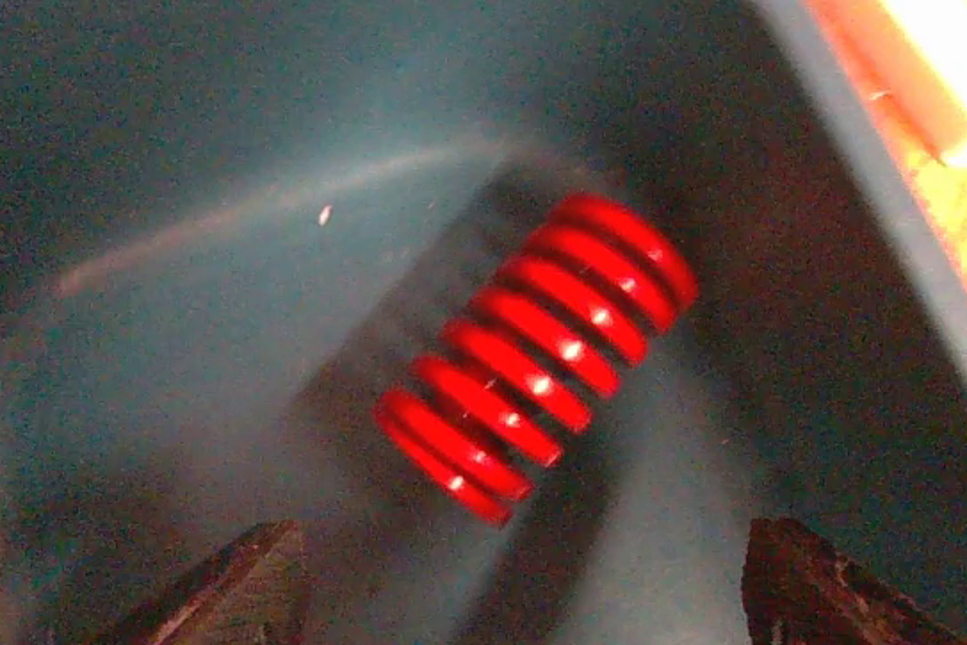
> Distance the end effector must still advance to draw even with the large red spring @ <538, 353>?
0.026 m
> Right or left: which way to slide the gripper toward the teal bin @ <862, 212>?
right
